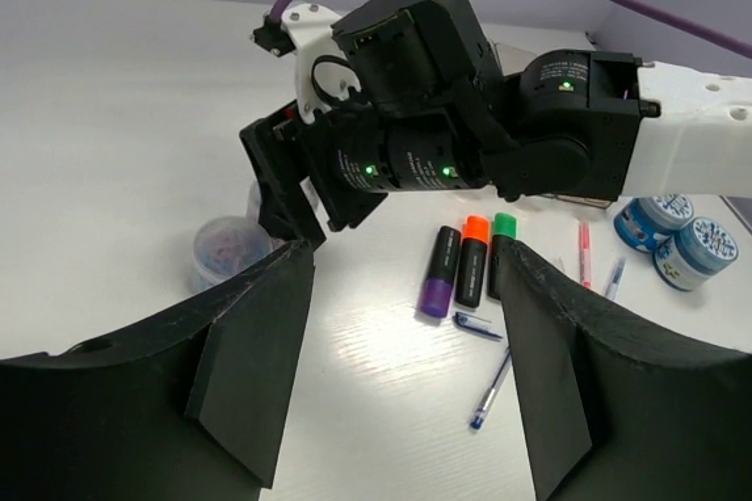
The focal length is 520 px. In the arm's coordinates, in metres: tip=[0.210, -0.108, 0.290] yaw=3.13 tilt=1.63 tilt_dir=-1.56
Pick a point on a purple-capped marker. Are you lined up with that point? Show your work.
Purple-capped marker: at (436, 298)
Where the gripper would land if lowered vertically: (277, 482)
Error right in the image ≈ 0.112 m
Error up in the image ≈ 0.157 m
Image right, in the arm's axes = (cos(yaw), sin(yaw)) = (cos(3.13), sin(3.13)) = (-1.000, 0.012)
Image up, in the arm's axes = (-sin(yaw), cos(yaw)) = (-0.012, -1.000)
Move = error right × image right + error up × image up = 0.112 × (-1.000, 0.012) + 0.157 × (-0.012, -1.000) = (-0.114, -0.156) m
New position = tip + move = (0.210, -0.108) + (-0.114, -0.156) = (0.096, -0.264) m
Length of the move = √((-0.114)² + (-0.156)²) = 0.193 m
Lined up (within 0.02 m)? 0.193 ≥ 0.02, so no
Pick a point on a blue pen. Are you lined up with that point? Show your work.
Blue pen: at (465, 320)
Where the gripper would land if lowered vertically: (277, 482)
Error right in the image ≈ 0.146 m
Error up in the image ≈ 0.148 m
Image right, in the arm's axes = (cos(yaw), sin(yaw)) = (cos(3.13), sin(3.13)) = (-1.000, 0.012)
Image up, in the arm's axes = (-sin(yaw), cos(yaw)) = (-0.012, -1.000)
Move = error right × image right + error up × image up = 0.146 × (-1.000, 0.012) + 0.148 × (-0.012, -1.000) = (-0.148, -0.146) m
New position = tip + move = (0.210, -0.108) + (-0.148, -0.146) = (0.062, -0.254) m
Length of the move = √((-0.148)² + (-0.146)²) = 0.208 m
Lined up (within 0.02 m)? 0.208 ≥ 0.02, so no
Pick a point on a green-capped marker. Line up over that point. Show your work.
Green-capped marker: at (505, 222)
Where the gripper would land if lowered vertically: (277, 482)
Error right in the image ≈ 0.195 m
Error up in the image ≈ 0.268 m
Image right, in the arm's axes = (cos(yaw), sin(yaw)) = (cos(3.13), sin(3.13)) = (-1.000, 0.012)
Image up, in the arm's axes = (-sin(yaw), cos(yaw)) = (-0.012, -1.000)
Move = error right × image right + error up × image up = 0.195 × (-1.000, 0.012) + 0.268 × (-0.012, -1.000) = (-0.198, -0.266) m
New position = tip + move = (0.210, -0.108) + (-0.198, -0.266) = (0.012, -0.374) m
Length of the move = √((-0.198)² + (-0.266)²) = 0.332 m
Lined up before moving (within 0.02 m)? 0.332 ≥ 0.02, so no
